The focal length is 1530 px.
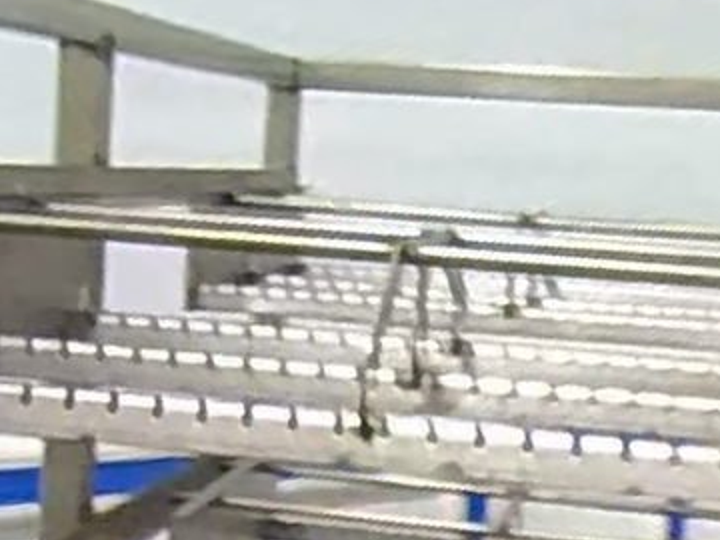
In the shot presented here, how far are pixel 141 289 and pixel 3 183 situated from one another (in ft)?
0.495

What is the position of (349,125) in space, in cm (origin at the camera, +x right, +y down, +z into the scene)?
(-1.3, -17.3, 184.6)

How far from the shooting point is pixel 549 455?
0.384 metres

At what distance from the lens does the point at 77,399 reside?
1.356 ft

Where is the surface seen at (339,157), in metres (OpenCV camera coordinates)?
(-0.025, -0.135, 1.842)

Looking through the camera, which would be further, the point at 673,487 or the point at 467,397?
the point at 467,397

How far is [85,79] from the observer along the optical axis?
66.7cm

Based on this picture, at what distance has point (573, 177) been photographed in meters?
1.990

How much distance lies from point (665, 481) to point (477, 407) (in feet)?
0.349

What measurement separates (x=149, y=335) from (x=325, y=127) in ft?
4.256

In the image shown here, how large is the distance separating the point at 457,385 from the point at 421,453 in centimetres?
9.2

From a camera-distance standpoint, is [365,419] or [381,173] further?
[381,173]

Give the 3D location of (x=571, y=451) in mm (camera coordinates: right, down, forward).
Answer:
(53, 46, 383)

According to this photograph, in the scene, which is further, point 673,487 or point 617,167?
point 617,167

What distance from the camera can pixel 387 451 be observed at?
15.34 inches

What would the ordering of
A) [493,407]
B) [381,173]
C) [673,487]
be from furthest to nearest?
[381,173] → [493,407] → [673,487]

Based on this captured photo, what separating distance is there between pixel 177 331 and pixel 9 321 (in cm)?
6.1

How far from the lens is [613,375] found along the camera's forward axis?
546 mm

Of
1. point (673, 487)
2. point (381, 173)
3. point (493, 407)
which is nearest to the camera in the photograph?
point (673, 487)

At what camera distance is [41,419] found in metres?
0.412

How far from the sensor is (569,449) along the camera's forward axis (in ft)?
1.257

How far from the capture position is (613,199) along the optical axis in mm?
1992

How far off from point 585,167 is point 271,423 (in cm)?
162.7
